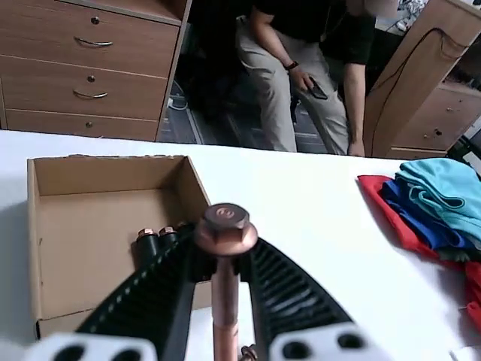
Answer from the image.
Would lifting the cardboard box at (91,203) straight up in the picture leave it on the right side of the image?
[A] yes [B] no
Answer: [B]
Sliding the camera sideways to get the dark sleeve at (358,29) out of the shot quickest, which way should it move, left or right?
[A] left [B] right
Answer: [A]
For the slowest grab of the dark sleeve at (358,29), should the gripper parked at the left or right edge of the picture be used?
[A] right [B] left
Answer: [B]
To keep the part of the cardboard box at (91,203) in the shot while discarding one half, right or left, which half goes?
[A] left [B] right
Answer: [B]
